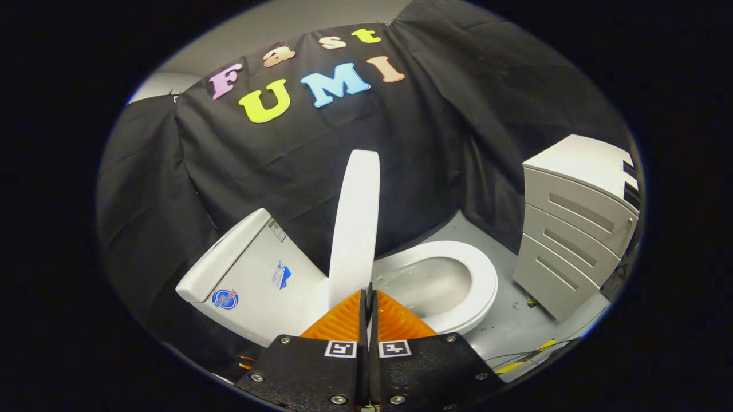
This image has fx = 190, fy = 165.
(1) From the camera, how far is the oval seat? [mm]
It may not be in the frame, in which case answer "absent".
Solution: 326 mm, roughly.
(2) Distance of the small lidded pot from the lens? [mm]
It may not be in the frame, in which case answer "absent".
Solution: absent
